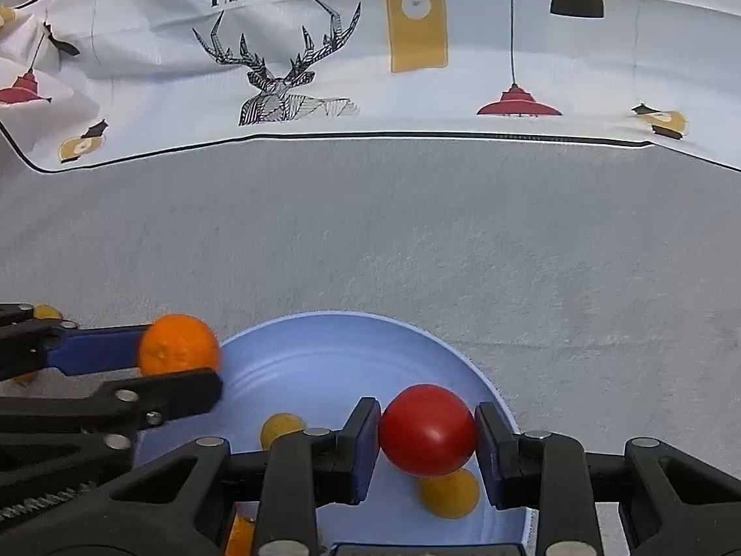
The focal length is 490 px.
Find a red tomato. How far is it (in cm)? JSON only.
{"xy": [427, 429], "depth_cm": 13.1}
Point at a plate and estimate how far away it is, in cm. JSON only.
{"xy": [311, 367], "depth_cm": 26.8}
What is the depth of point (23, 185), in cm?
39.0
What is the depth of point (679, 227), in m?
0.342
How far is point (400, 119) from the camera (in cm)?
43.0
